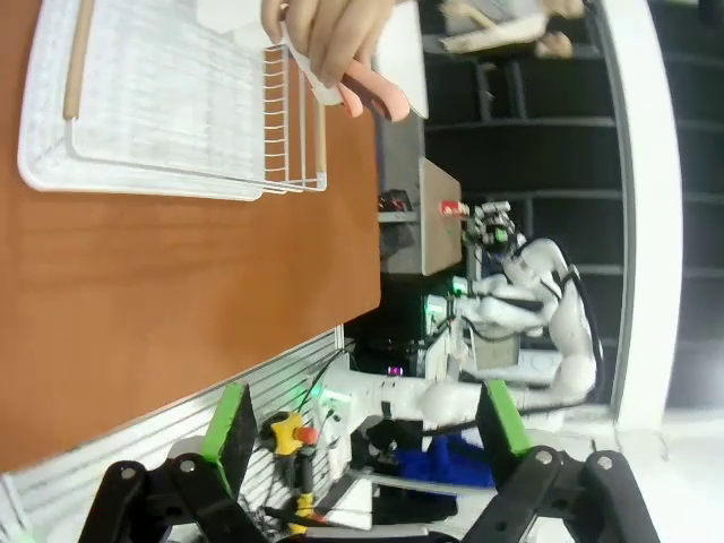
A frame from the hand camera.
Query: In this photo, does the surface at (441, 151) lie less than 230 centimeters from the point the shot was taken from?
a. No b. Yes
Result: a
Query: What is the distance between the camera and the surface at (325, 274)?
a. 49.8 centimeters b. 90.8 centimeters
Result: b
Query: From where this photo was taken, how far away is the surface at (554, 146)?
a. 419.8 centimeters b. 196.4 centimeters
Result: a
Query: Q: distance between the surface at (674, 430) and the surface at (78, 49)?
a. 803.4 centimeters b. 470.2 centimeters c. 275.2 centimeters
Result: b
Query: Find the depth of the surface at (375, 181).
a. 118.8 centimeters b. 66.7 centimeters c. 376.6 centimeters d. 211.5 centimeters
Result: a
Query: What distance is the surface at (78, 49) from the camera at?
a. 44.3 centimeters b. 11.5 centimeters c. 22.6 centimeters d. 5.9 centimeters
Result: c
